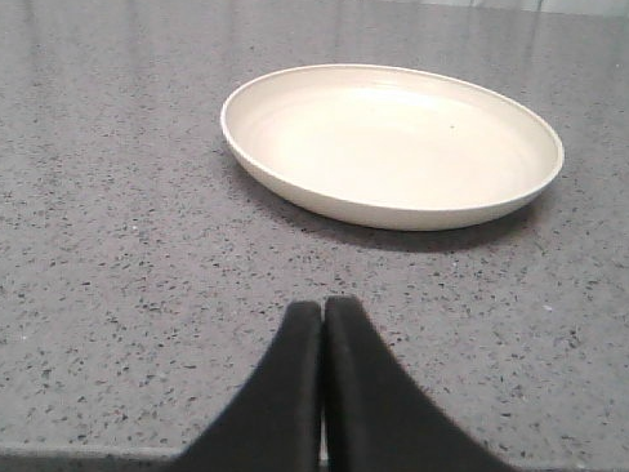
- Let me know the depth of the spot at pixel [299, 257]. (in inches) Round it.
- 12 in
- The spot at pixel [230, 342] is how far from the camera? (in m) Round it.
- 0.25 m
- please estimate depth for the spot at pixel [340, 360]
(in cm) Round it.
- 10 cm
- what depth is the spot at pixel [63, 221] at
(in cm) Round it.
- 31 cm
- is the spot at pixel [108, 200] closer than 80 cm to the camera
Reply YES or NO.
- YES
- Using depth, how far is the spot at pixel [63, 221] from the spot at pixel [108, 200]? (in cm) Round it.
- 3 cm
